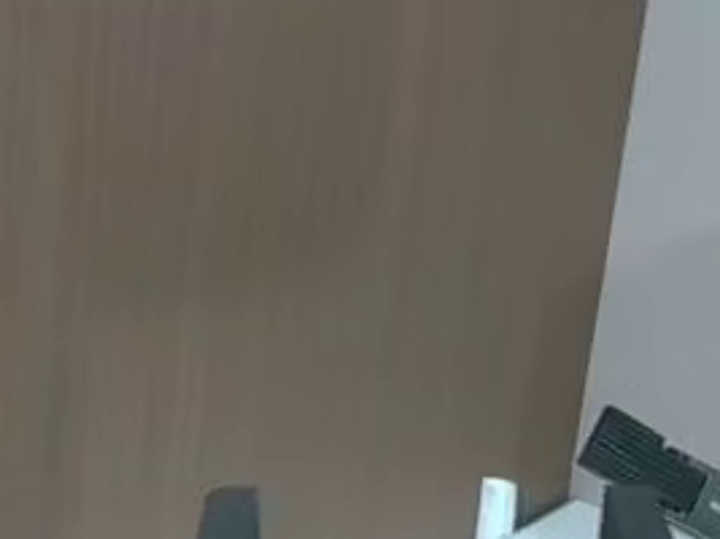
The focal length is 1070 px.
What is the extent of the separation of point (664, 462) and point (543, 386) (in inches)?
15.33

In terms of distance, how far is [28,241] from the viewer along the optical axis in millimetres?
326

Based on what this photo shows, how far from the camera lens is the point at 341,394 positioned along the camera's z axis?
1.593 ft

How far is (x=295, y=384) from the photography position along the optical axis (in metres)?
0.457

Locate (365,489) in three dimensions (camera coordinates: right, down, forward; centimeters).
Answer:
(0.3, 11.0, 53.0)

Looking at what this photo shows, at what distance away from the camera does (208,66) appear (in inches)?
14.45

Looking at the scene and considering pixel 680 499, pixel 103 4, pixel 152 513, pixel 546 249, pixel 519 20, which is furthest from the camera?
pixel 546 249

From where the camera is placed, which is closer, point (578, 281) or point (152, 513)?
point (152, 513)

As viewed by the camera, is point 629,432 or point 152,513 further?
point 152,513

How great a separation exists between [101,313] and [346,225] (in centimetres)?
13.1

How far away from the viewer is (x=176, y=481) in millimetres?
414

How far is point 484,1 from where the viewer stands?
0.502 metres

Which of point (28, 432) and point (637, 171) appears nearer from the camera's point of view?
point (28, 432)

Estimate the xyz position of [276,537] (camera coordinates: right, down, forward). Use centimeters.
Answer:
(-3.8, 12.3, 48.2)

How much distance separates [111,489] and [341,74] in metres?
0.182

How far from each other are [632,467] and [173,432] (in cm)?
19.1

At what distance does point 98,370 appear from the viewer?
1.193ft

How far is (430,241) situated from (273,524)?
0.152 m

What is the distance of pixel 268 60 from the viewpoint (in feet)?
1.281

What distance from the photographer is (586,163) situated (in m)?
0.635

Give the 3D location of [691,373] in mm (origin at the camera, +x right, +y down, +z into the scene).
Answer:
(211, 66, 668)

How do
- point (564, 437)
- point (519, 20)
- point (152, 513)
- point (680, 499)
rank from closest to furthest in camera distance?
point (680, 499) < point (152, 513) < point (519, 20) < point (564, 437)

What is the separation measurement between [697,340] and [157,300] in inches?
15.92
